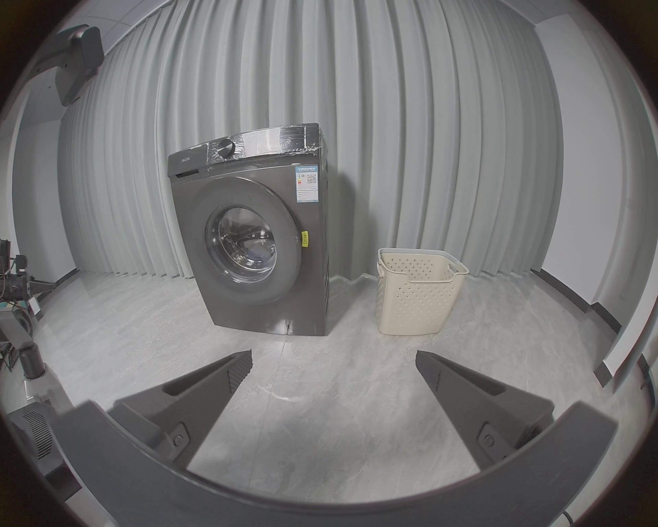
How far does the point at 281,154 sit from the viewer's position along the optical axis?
0.470 m

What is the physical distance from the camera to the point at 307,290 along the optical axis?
677 mm

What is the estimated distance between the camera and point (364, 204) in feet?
3.467

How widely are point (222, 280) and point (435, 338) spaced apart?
0.997 m

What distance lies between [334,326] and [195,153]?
94.7 cm

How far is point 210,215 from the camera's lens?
0.565 m

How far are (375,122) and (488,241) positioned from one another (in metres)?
1.160

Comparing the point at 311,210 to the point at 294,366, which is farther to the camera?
the point at 294,366

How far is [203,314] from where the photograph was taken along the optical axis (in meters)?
0.922

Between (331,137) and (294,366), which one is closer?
(294,366)

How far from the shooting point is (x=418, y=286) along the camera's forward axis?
2.162 ft

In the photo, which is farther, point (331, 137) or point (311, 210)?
point (331, 137)

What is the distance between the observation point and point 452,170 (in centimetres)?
90.1

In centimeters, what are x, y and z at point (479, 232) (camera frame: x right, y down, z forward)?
(111.2, -22.6, 106.7)

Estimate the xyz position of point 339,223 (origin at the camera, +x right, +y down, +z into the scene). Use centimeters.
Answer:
(6.5, -24.9, 109.8)

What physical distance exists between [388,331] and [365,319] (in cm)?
15.6

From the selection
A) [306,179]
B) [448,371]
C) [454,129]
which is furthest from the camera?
[454,129]

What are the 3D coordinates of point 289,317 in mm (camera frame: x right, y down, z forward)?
(-171, 232, 744)

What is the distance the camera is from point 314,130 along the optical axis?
0.443m

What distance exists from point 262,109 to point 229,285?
1.013m

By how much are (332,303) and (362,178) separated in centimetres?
75.8

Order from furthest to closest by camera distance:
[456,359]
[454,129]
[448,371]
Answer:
[454,129] > [456,359] > [448,371]

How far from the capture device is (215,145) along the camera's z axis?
461mm
